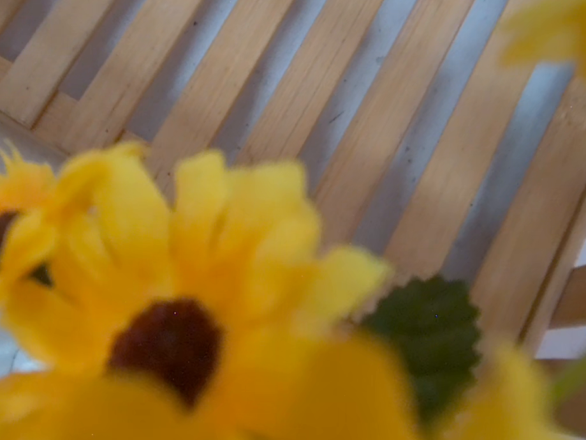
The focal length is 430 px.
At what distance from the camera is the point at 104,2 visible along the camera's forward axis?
173 mm

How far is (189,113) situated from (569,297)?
0.489 ft

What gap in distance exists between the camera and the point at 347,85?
0.185m

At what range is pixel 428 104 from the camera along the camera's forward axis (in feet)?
0.614

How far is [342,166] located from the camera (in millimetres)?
171

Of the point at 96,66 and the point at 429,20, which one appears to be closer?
the point at 96,66

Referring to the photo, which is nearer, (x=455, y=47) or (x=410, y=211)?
(x=410, y=211)

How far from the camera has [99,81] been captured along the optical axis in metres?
0.163

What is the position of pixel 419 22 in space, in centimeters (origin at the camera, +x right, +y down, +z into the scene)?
(4.8, -7.3, 19.6)

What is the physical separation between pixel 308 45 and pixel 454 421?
15.5 centimetres

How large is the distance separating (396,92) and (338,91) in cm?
2.3

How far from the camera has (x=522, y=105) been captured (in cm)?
19.3

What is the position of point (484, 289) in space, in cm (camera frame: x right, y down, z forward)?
(6.6, 2.4, 16.7)

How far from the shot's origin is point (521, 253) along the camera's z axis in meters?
0.174

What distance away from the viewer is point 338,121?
0.179 metres

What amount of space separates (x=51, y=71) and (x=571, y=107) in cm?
20.3

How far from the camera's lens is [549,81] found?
7.77 inches

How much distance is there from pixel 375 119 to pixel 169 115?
3.15 inches

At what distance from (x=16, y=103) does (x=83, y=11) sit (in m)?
0.045

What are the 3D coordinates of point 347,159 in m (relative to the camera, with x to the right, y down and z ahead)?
(0.019, -0.020, 0.172)
